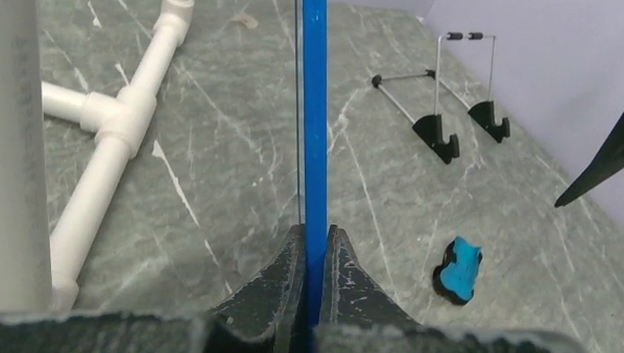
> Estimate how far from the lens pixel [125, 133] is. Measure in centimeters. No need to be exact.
Depth: 38 centimeters.
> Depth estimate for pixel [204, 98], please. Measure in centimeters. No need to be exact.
The camera is 49 centimeters from pixel [204, 98].
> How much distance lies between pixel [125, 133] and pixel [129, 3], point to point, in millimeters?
Just about 257 millimeters.
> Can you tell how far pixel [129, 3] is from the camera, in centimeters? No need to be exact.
About 56 centimeters.
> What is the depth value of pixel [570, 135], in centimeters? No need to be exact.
Roughly 73 centimeters.
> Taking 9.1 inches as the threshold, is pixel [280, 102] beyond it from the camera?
yes
